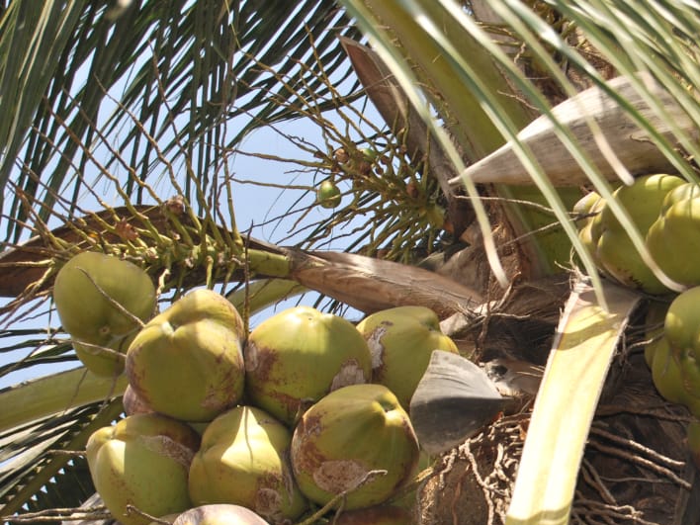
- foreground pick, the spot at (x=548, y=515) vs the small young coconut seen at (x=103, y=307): the spot at (x=548, y=515)
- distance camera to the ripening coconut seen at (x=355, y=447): 330cm
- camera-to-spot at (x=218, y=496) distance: 329cm
